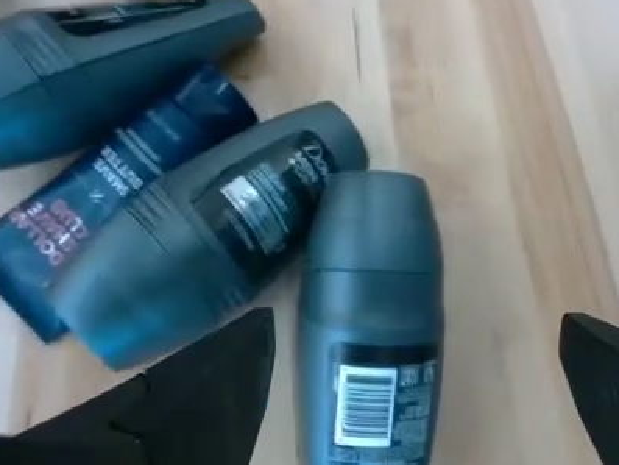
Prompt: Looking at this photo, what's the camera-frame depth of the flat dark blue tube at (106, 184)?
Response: The depth is 6.7 inches.

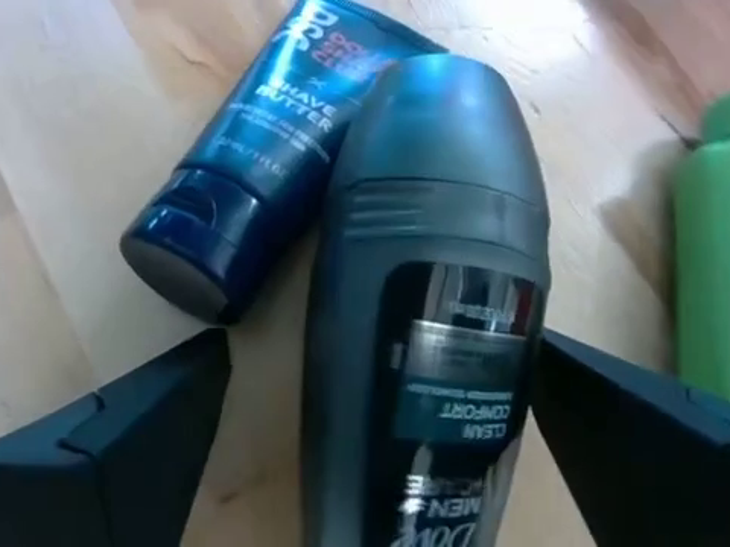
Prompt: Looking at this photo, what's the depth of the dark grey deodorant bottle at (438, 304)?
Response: The depth is 3.0 inches.

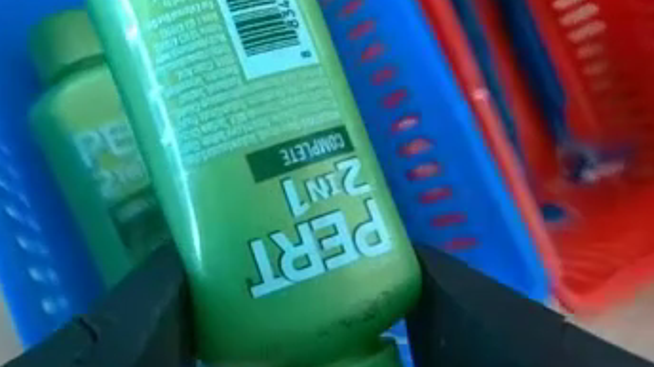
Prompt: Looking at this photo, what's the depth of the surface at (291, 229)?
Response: The depth is 3.4 inches.

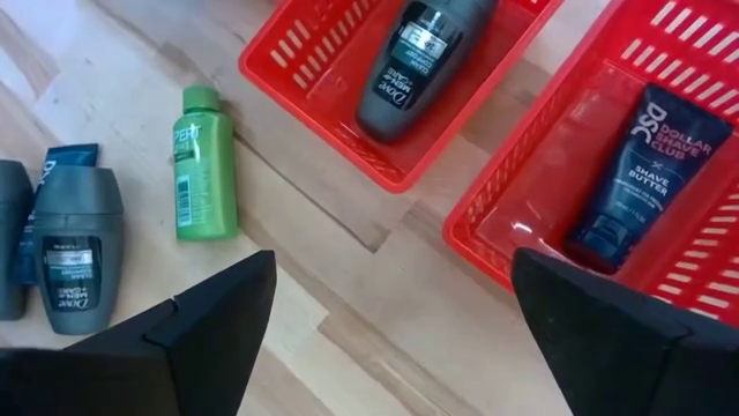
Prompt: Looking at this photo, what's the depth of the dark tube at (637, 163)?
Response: The depth is 7.3 inches.

